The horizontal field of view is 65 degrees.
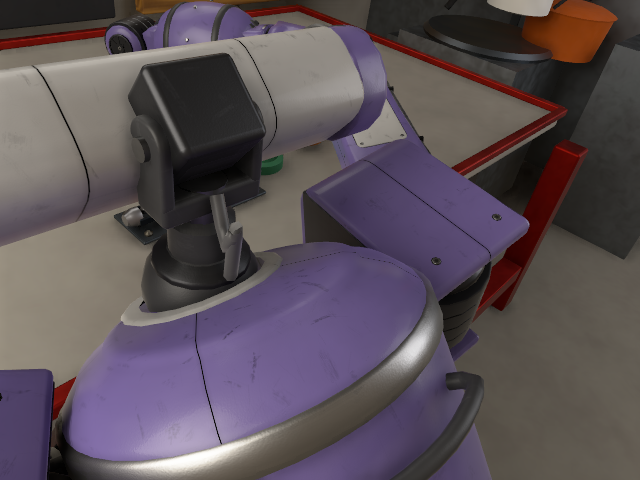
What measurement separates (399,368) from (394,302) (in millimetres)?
36

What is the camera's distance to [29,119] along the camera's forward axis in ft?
0.69

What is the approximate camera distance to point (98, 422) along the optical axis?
21.7cm

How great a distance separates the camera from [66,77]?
0.740 ft

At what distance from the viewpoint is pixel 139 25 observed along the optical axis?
0.76 m

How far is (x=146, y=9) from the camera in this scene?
2.26 metres

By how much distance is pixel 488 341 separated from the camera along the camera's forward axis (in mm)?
1929

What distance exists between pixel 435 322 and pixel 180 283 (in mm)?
136

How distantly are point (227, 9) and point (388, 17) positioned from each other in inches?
122.31

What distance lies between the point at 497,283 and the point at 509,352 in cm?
29.0

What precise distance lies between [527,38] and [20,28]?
2206 millimetres

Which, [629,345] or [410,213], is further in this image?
[629,345]

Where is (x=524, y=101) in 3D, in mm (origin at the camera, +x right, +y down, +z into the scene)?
(733, -496, 1802)

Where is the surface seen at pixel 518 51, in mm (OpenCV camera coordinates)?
(862, -819, 2186)

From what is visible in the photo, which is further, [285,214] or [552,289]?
[552,289]

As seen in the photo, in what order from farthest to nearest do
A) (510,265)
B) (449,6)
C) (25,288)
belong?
(449,6) → (510,265) → (25,288)

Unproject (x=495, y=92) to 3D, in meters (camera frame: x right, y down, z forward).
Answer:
(0.641, -0.539, 1.837)

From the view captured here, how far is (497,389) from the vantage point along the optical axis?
1.75 metres

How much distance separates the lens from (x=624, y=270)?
2.41 metres

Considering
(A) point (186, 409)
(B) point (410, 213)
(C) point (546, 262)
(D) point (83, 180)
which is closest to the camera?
(A) point (186, 409)

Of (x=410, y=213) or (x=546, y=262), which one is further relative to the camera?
(x=546, y=262)

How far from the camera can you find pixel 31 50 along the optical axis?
5.170 feet

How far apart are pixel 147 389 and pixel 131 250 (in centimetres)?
75.1
